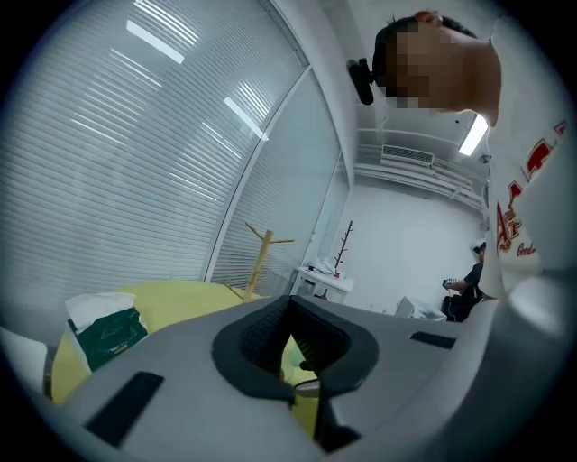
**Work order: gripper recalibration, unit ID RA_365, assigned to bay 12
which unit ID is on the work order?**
RA_365

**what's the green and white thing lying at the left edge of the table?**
It looks like a soft pack of tissues.

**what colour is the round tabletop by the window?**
The tabletop is yellow.

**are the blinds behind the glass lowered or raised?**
lowered

**The spot at pixel (402, 243) is how far from the mug tree at (261, 257), in millimeters? Use a full sentence.**
The direct distance between the mug tree at (261, 257) and the spot at pixel (402, 243) works out to 2660 mm.

